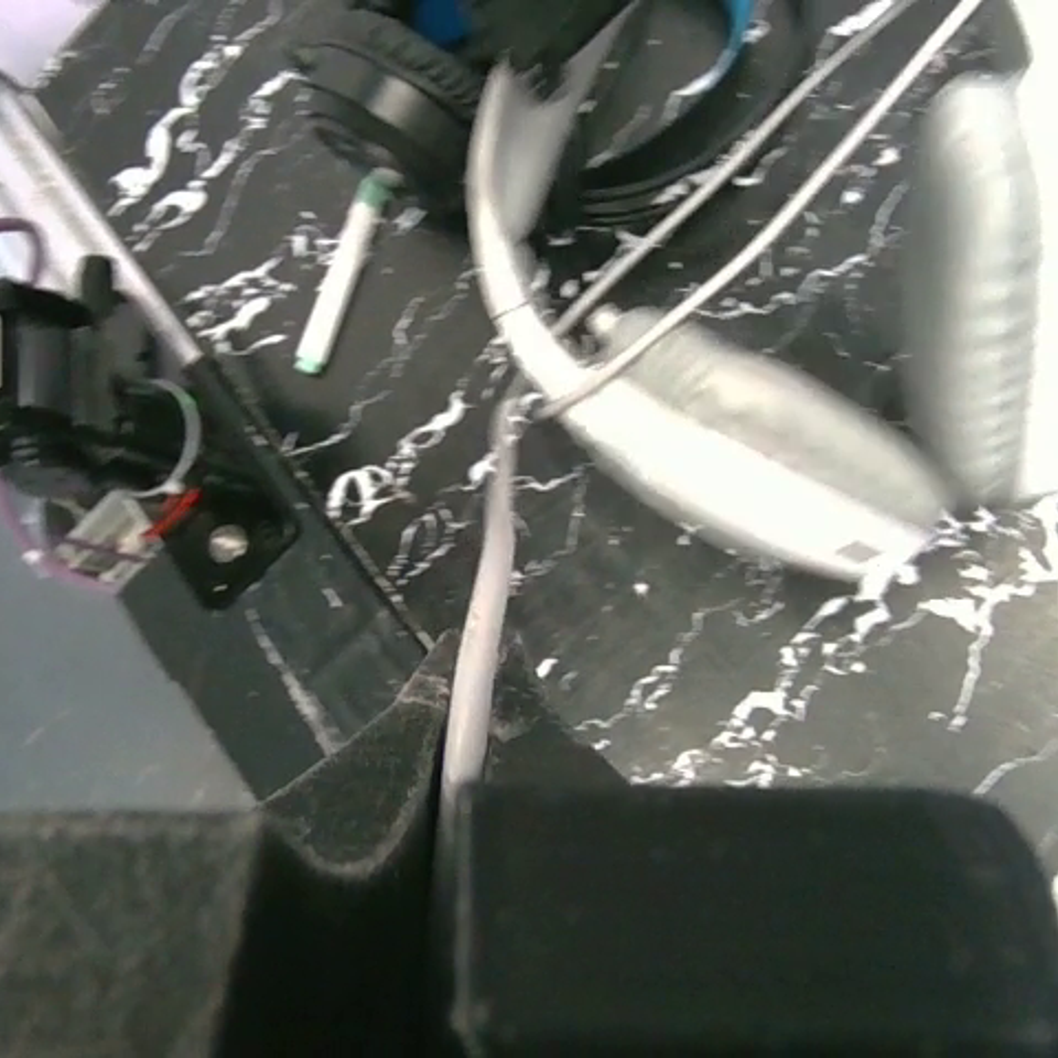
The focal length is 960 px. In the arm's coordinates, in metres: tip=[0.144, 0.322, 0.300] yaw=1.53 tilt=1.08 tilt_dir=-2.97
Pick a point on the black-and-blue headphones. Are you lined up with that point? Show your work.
Black-and-blue headphones: at (391, 60)
Where the gripper would land if it went straight down: (743, 683)
Offset right in the image ~ -0.119 m
Offset up in the image ~ 0.258 m
Image right, in the arm's axes = (cos(yaw), sin(yaw)) = (cos(1.53), sin(1.53)) = (0.041, 0.999)
Image up, in the arm's axes = (-sin(yaw), cos(yaw)) = (-0.999, 0.041)
Move = offset right * image right + offset up * image up = -0.119 * (0.041, 0.999) + 0.258 * (-0.999, 0.041) = (-0.263, -0.108) m
Target = tip + move = (0.144, 0.322) + (-0.263, -0.108) = (-0.119, 0.214) m
Distance to move = sqrt((-0.263)**2 + (-0.108)**2) = 0.284 m
Lined up (within 0.02 m)? 0.284 >= 0.02, so no
